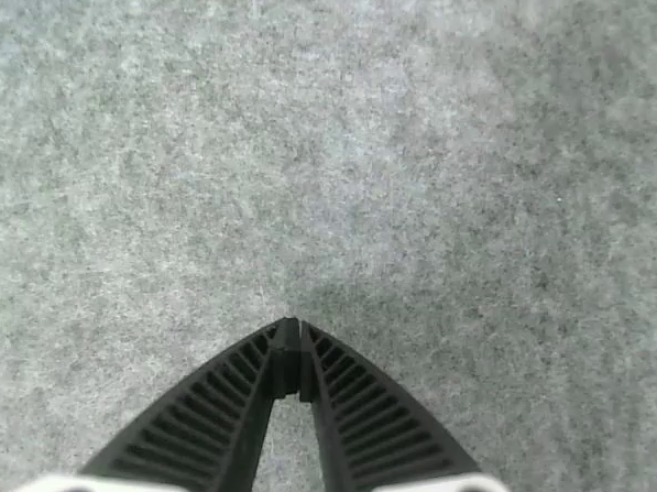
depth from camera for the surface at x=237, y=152 Approximately 14.5 centimetres.
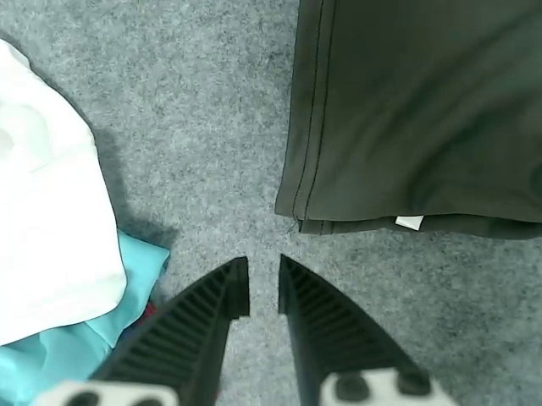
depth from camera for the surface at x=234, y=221 Approximately 22.9 centimetres.
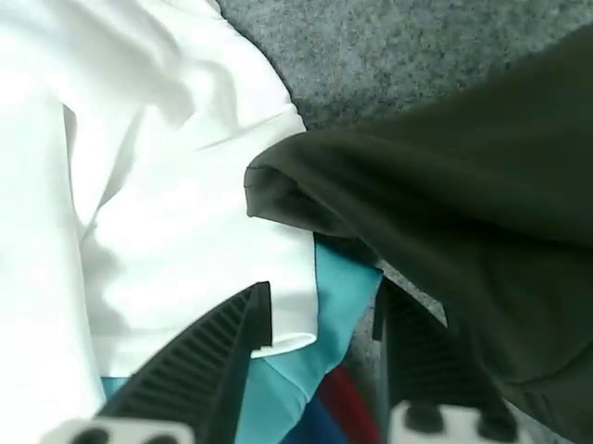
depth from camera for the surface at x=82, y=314 Approximately 15.6 centimetres.
